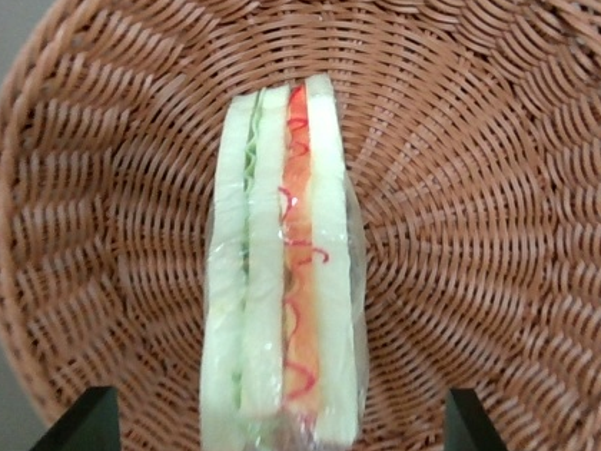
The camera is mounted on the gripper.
**Question:** Judging from the image, how far is the sandwich at (284, 299) from the round reddish-brown wicker basket at (525, 155)?
**Answer:** 14.4 cm.

**Question:** the round reddish-brown wicker basket at (525, 155) or the sandwich at (284, 299) nearer to camera
**Answer:** The sandwich.

**Question:** How far does the spot at pixel (407, 410) lie from the point of view of this shot?
**Answer:** 28.3 cm.

**Question:** Find the real distance, not the image one, between the spot at pixel (304, 245) and the spot at pixel (525, 393).
**Answer:** 14.6 cm.

**Question:** I need to know which is nearer the camera, the spot at pixel (525, 393) or the spot at pixel (304, 245).
**Answer:** The spot at pixel (304, 245).

